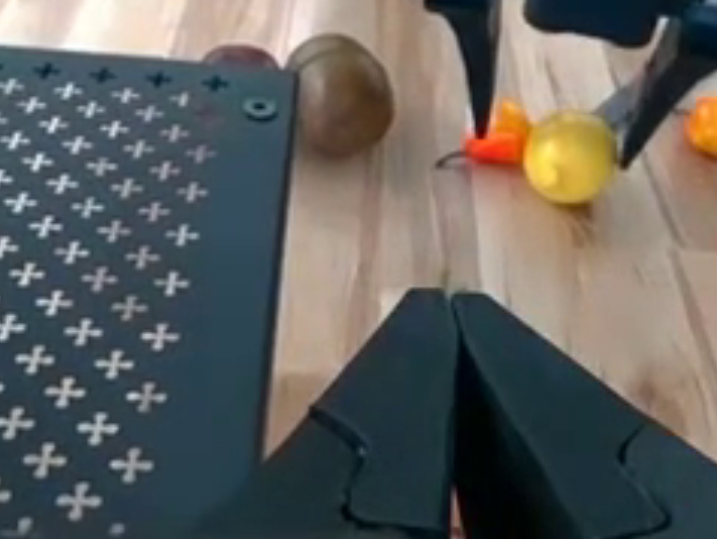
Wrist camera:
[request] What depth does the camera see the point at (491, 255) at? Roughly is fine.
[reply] Approx. 45 centimetres
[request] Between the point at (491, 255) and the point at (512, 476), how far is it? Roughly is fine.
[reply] Approx. 37 centimetres
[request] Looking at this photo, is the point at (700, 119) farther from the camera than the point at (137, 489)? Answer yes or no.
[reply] Yes
